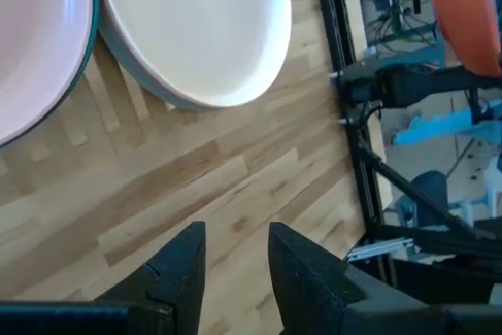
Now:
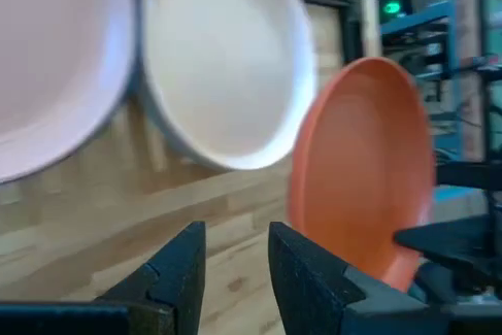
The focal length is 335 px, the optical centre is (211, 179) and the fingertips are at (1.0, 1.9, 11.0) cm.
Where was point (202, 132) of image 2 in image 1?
[181, 73]
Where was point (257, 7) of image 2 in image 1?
out of view
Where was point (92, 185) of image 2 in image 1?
[77, 143]
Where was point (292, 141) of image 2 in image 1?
[274, 71]
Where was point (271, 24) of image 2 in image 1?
out of view
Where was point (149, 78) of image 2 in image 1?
[117, 24]
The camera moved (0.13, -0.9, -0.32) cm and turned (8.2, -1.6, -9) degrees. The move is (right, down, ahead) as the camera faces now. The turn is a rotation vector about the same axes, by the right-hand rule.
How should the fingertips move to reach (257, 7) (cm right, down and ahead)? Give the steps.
Same point in image 1: out of view, so can't triangulate
Estimated depth: about 30.0 cm
Right of the camera = (x - centre x) * depth / focal length = (257 - 211) * 30.0 / 335 = 4.1 cm
Down from the camera = (y - centre y) * depth / focal length = (7 - 179) * 30.0 / 335 = -15.4 cm
Offset = (right, down, depth) - fingertips = (4.1, -15.4, 30.0) - (1.0, 1.9, 11.0) = (3.1, -17.3, 19.0) cm
Would the fingertips close on that exact spot? no
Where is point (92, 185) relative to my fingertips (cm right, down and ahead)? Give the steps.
Same point in image 1: (77, 143)
Lens distortion: small
Without the rotation = (77, 143) rotated by (-8.2, 1.6, 9) degrees = (92, 172)
Shift in y = 172 - 185 = -13 px
Pixels from centre = 172 - 179 = -7 px
Depth = (focal length * move down - pixels from centre * move ahead) / shift = (335 * (-0.9) - (-7) * (-0.32)) / (-13) = (-301.5 - 2.24) / (-13) = -303.74 / (-13) = 23.4 cm
Right of the camera = (x - centre x) * depth / focal length = (92 - 211) * 23.4 / 335 = -8.3 cm
Down from the camera = (y - centre y) * depth / focal length = (185 - 179) * 23.4 / 335 = 0.4 cm
Offset = (right, down, depth) - fingertips = (-8.3, 0.4, 23.4) - (1.0, 1.9, 11.0) = (-9.3, -1.5, 12.4) cm
Would the fingertips close on that exact spot? no
